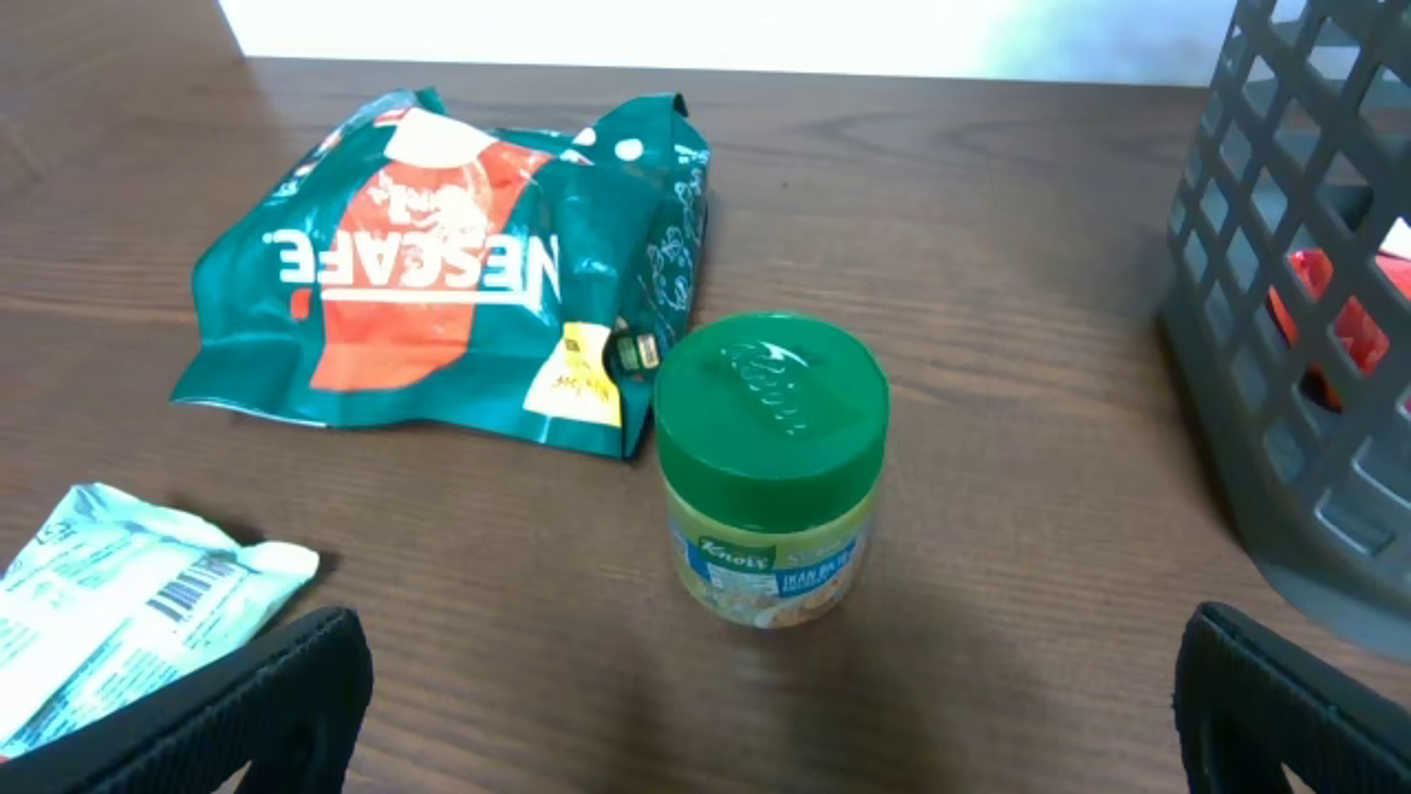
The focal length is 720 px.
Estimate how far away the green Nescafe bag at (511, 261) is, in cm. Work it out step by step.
Real size: about 19.7 cm
Edge pixels: (227, 233), (692, 280)
Size in pixels = sqrt((692 - 227)^2 + (280 - 233)^2) = 467 px
Distance from the camera = focal length * real size / size in pixels = 720 * 19.7 / 467 = 30.4 cm
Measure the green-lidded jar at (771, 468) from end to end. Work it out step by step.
Real size: about 9.9 cm
Edge pixels: (771, 314), (771, 627)
Size in pixels = 627 - 314 = 313 px
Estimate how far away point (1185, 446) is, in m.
0.28
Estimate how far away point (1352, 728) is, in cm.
6.2
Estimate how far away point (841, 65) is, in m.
0.56
